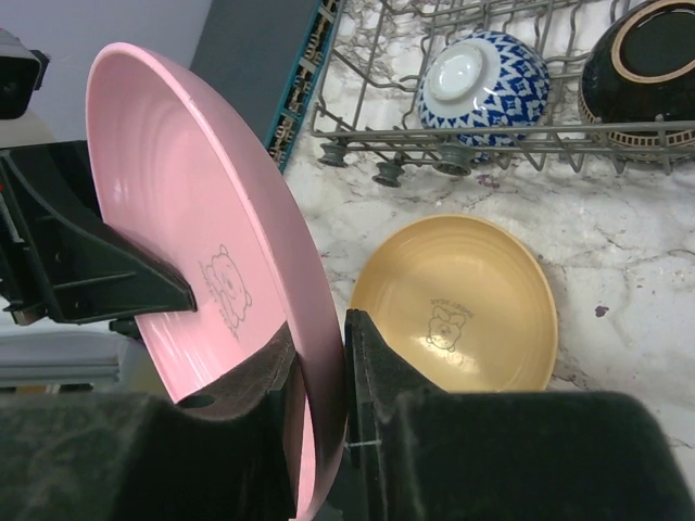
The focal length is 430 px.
The z-distance from the camera to the spot at pixel column 449, row 134 is 30.6cm.
The camera depth at the spot at pixel column 43, row 105 is 61.2cm.
Going straight from the spot at pixel column 175, row 391 to the spot at pixel column 53, row 376 covers 65.9cm.
